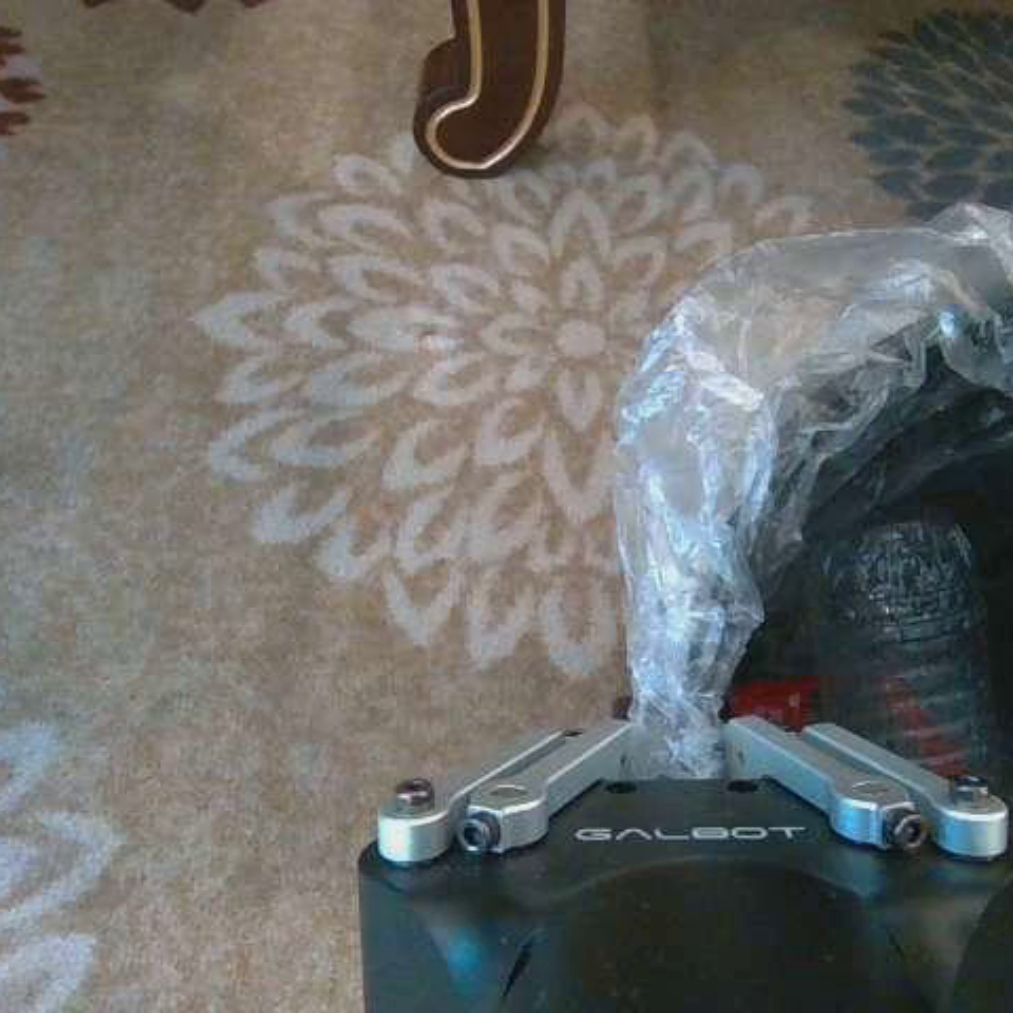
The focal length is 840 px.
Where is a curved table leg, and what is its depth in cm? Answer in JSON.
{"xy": [492, 79], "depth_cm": 53.0}
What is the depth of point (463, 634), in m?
0.445
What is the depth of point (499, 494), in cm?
48.5
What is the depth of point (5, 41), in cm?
58.0
